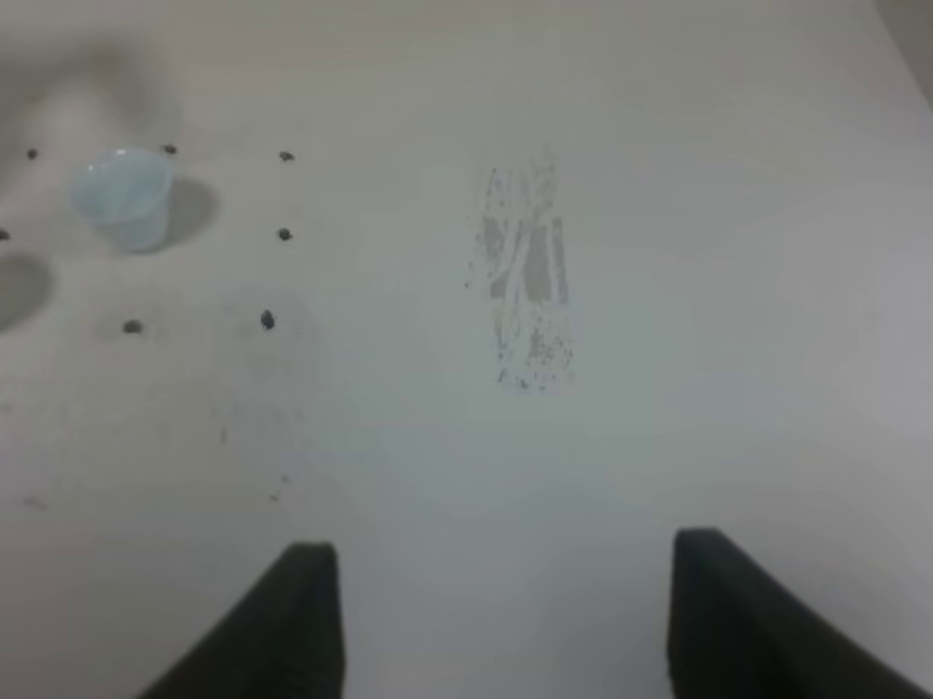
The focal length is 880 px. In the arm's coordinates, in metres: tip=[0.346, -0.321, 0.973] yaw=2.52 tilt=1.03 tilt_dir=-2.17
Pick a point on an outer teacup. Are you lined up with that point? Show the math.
Outer teacup: at (127, 197)
Going straight down, the gripper lands: below the picture
Gap right in the picture ≈ -0.201 m
Gap up in the picture ≈ 0.325 m
Picture right, in the arm's axes = (cos(yaw), sin(yaw)) = (cos(2.52), sin(2.52)) = (-0.813, 0.582)
Picture up, in the arm's axes = (-sin(yaw), cos(yaw)) = (-0.582, -0.813)
Move = gap right × picture right + gap up × picture up = -0.201 × (-0.813, 0.582) + 0.325 × (-0.582, -0.813) = (-0.026, -0.381) m
Goal = tip + move = (0.346, -0.321) + (-0.026, -0.381) = (0.320, -0.702) m
Distance to move = √((-0.026)² + (-0.381)²) = 0.382 m
Lined up (within 0.02 m)? 0.382 ≥ 0.02, so no
